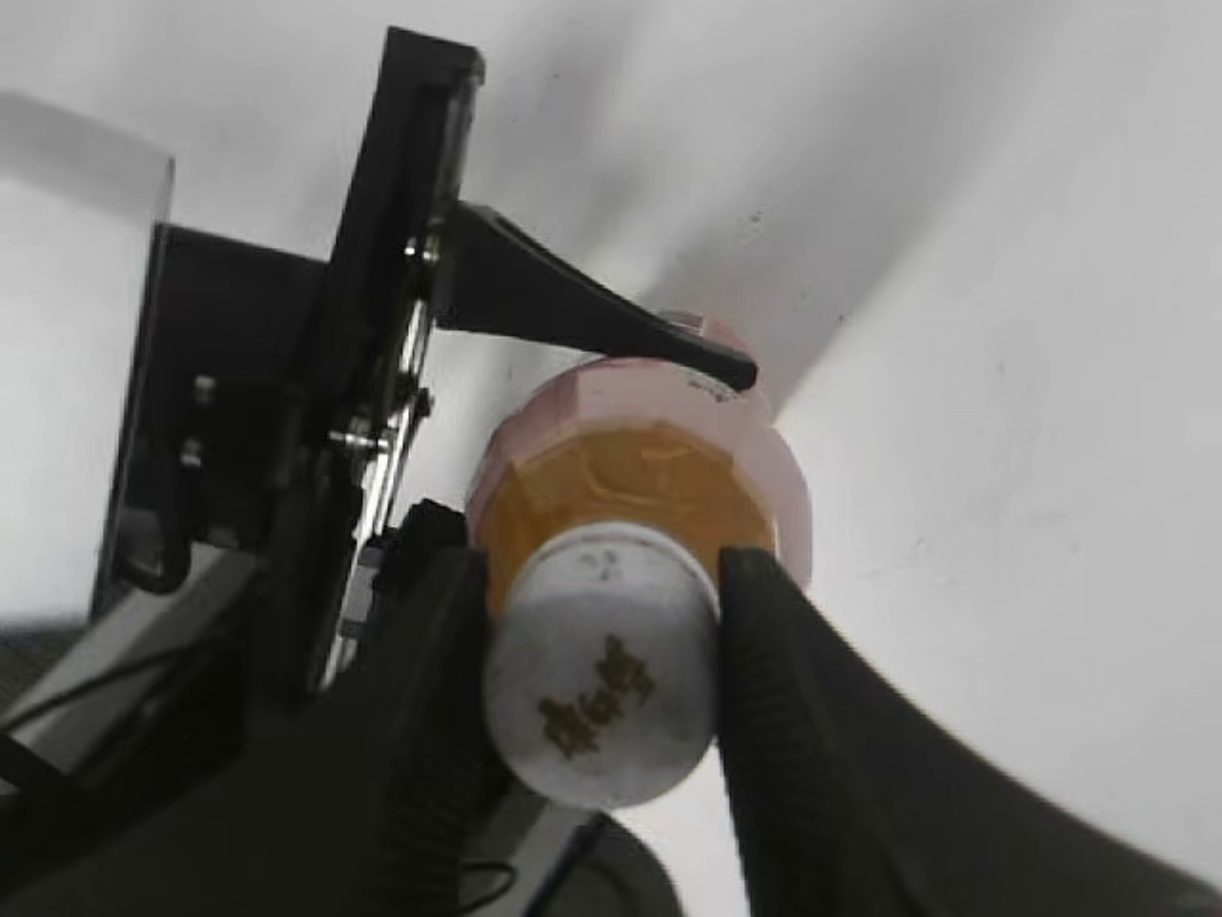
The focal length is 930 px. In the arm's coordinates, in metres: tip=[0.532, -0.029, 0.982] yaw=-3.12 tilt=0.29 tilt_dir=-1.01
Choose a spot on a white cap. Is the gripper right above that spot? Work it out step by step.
White cap: at (600, 677)
Spot straight below the gripper: (606, 620)
Error right in the image ≈ 0.001 m
Error up in the image ≈ 0.000 m
Image right, in the arm's axes = (cos(yaw), sin(yaw)) = (cos(-3.12), sin(-3.12)) = (-1.000, -0.022)
Image up, in the arm's axes = (-sin(yaw), cos(yaw)) = (0.022, -1.000)
Move = error right · image right + error up · image up = 0.001 · (-1.000, -0.022) + 0.000 · (0.022, -1.000) = (-0.001, 0.000) m
Target = tip + move = (0.532, -0.029) + (-0.001, 0.000) = (0.531, -0.029) m
Length of the move = √((-0.001)² + 0.000²) = 0.001 m
Lined up (within 0.02 m)? 0.001 < 0.02, so yes
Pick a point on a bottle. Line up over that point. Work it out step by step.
Bottle: at (638, 467)
Spot straight below the gripper: (606, 620)
Error right in the image ≈ 0.001 m
Error up in the image ≈ 0.015 m
Image right, in the arm's axes = (cos(yaw), sin(yaw)) = (cos(-3.12), sin(-3.12)) = (-1.000, -0.022)
Image up, in the arm's axes = (-sin(yaw), cos(yaw)) = (0.022, -1.000)
Move = error right · image right + error up · image up = 0.001 · (-1.000, -0.022) + 0.015 · (0.022, -1.000) = (-0.001, -0.015) m
Target = tip + move = (0.532, -0.029) + (-0.001, -0.015) = (0.531, -0.044) m
Length of the move = √((-0.001)² + (-0.015)²) = 0.015 m
Already lined up (within 0.02 m)? 0.015 < 0.02, so yes
